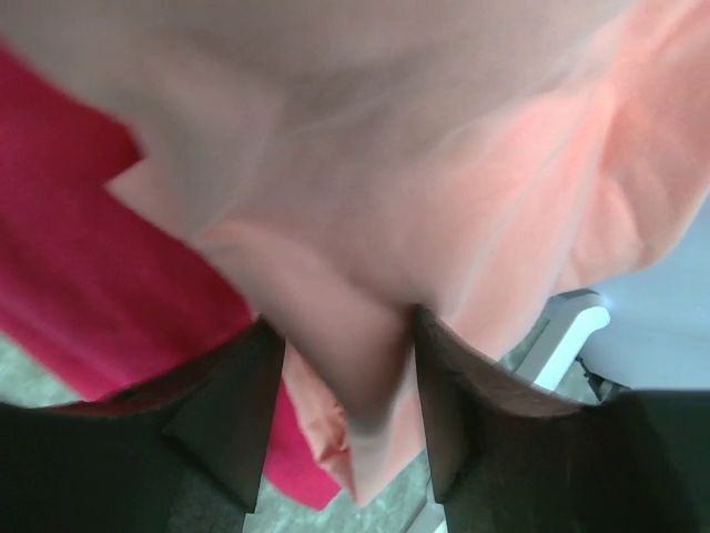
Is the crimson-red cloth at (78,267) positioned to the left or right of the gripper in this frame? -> Left, I think.
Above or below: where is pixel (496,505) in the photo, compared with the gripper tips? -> In the photo, pixel (496,505) is below the gripper tips.
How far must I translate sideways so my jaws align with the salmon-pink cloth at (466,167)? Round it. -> It comes to 4 centimeters right.
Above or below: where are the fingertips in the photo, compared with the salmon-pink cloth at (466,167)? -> The fingertips appear below the salmon-pink cloth at (466,167) in the photo.
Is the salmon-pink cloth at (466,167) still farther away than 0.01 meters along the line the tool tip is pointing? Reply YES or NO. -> YES
